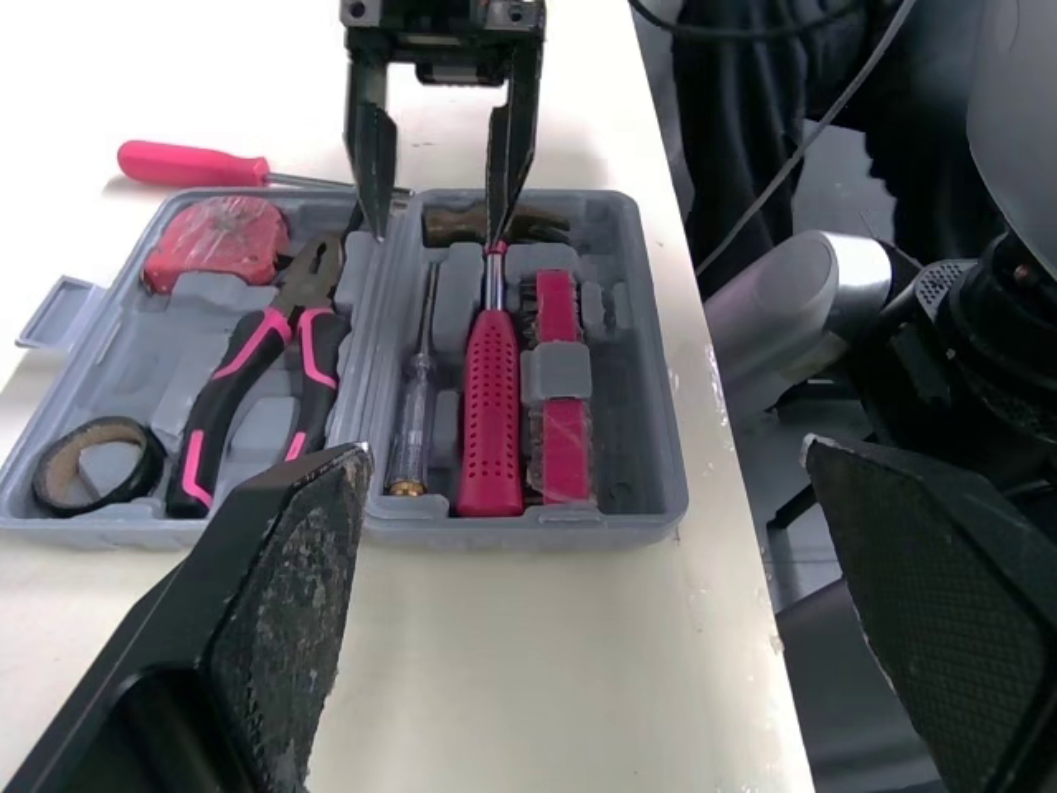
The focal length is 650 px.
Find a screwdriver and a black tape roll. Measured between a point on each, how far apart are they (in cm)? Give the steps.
Screwdriver: pixel (489, 494), depth ≈ 22.5 cm
Black tape roll: pixel (56, 470), depth ≈ 23.2 cm
Gap in the image plane ≈ 15.7 cm
Depth gap = 23.2 − 22.5 = 0.7 cm
Total distance = √(gap in the image plane² + depth gap²) = √(15.7² + 0.7²) = 15.7 cm
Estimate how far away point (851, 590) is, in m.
0.091
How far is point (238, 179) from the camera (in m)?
0.349
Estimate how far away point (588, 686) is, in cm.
20.6
